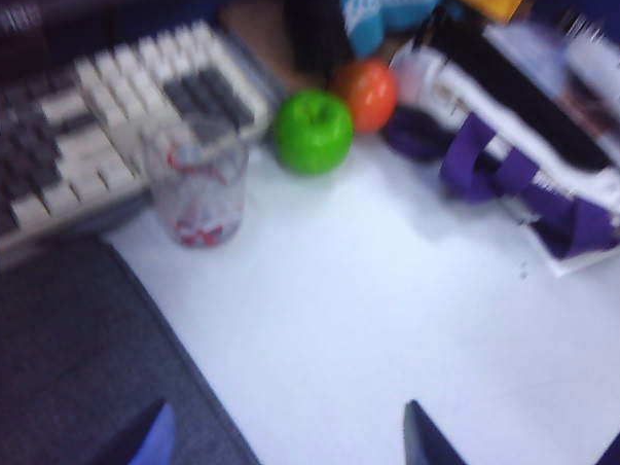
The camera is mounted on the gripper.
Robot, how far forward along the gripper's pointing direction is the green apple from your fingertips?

For the fingertips to be even with the green apple, the arm must advance 36.6 cm.

